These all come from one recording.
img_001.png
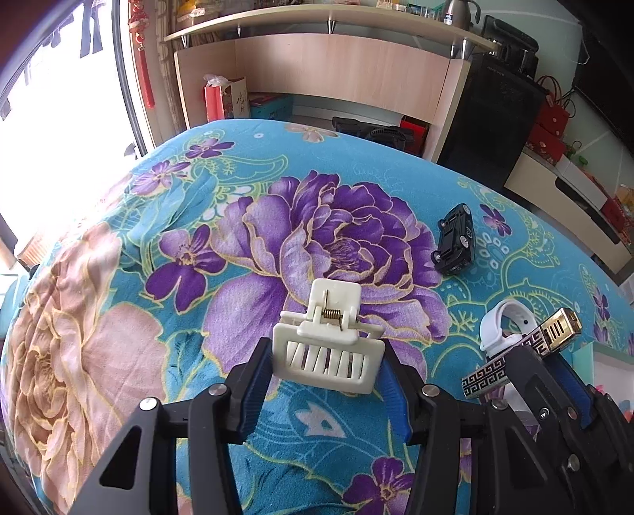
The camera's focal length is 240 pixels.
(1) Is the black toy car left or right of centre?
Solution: right
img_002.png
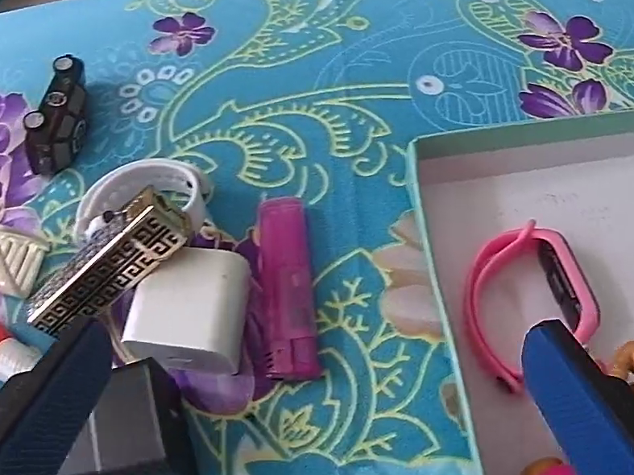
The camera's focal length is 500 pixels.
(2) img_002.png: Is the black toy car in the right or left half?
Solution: left
